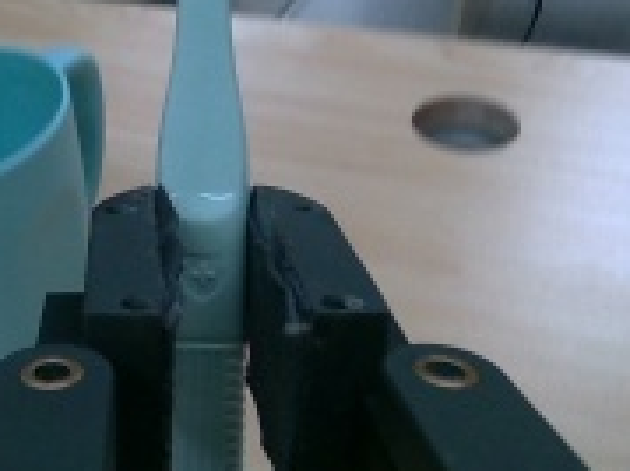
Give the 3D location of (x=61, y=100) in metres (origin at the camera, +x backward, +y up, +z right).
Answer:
(-0.231, 0.043, -0.080)

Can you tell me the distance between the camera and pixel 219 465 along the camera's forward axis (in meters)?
0.10

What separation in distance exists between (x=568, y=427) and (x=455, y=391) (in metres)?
0.21

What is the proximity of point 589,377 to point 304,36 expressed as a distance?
0.26 m

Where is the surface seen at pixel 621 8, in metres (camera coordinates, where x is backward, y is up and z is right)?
(-1.924, 0.521, 0.679)

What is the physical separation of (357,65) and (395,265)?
0.525 feet

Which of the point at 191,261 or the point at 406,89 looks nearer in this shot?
the point at 191,261

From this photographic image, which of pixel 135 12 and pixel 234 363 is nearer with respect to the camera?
pixel 234 363

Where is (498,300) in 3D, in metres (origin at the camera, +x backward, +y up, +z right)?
(-0.305, -0.024, 0.065)

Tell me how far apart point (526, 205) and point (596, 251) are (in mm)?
34

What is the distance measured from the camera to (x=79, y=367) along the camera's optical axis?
6.9cm

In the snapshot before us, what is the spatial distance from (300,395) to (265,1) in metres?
2.00

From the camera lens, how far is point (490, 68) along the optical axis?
1.420 feet

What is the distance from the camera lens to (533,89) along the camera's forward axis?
0.42 m

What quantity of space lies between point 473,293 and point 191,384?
22.4cm

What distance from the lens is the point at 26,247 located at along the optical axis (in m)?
0.22

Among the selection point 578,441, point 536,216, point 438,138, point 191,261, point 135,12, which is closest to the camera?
point 191,261

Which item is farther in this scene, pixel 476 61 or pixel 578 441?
pixel 476 61

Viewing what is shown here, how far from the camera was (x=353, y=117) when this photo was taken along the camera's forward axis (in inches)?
15.61

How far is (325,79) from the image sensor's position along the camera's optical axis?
0.43 m

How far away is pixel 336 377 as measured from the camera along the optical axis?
79 millimetres

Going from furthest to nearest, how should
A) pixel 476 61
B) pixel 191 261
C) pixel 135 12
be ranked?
pixel 135 12 > pixel 476 61 > pixel 191 261

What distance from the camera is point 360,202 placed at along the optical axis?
346 mm
